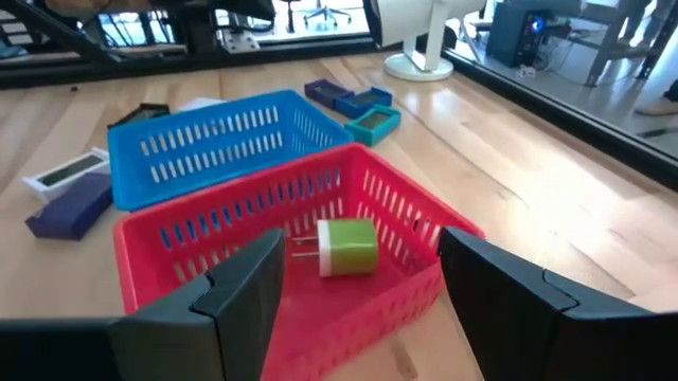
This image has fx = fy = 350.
Would moving the gripper left in the camera's view bring it closer to the white charger block at [50, 183]?
yes
To move the red basket at [184, 234] to the centre of the picture, should it be slid left or right?
right
Suppose the white charger block at [50, 183] gets bumped rightward in the photo. Does that move it toward the centre?
yes
